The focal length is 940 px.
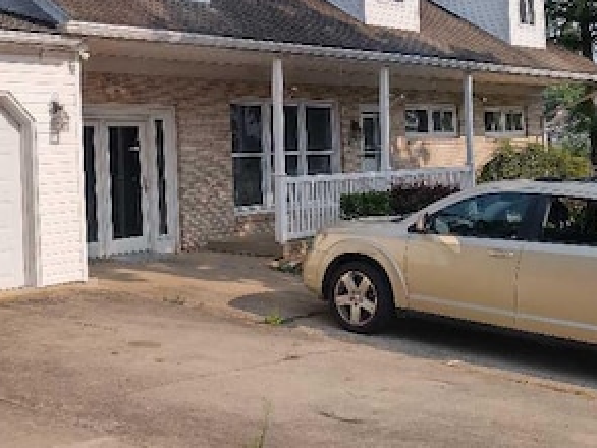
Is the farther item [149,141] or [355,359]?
[149,141]

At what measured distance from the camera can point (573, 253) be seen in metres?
8.20

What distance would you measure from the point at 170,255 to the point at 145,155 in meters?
1.58

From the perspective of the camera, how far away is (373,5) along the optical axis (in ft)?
60.3

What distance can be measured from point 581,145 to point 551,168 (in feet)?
74.1

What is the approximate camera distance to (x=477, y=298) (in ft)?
28.6

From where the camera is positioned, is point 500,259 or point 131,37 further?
point 131,37

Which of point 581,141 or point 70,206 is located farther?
point 581,141

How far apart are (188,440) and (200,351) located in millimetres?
2406

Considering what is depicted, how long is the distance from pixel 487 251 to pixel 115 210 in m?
7.09

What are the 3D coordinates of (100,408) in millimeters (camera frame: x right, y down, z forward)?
(-1367, 1268, 6545)

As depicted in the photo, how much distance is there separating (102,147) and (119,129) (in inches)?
18.5

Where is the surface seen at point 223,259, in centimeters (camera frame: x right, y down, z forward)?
(-113, 52, 1415)

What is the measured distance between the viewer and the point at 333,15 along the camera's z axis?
17.6 metres

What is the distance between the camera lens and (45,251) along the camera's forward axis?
10.9 metres

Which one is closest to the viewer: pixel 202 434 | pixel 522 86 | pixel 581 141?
pixel 202 434

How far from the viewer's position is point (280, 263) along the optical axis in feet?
44.4

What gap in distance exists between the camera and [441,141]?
21.2 m

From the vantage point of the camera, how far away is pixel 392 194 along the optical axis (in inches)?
630

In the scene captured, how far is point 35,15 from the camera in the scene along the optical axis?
11.2m

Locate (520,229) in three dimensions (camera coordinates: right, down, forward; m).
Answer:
(1.91, 0.02, 8.57)

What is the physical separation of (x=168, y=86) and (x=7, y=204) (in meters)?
4.59

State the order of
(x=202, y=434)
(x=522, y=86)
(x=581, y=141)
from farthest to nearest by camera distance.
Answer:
(x=581, y=141) > (x=522, y=86) > (x=202, y=434)
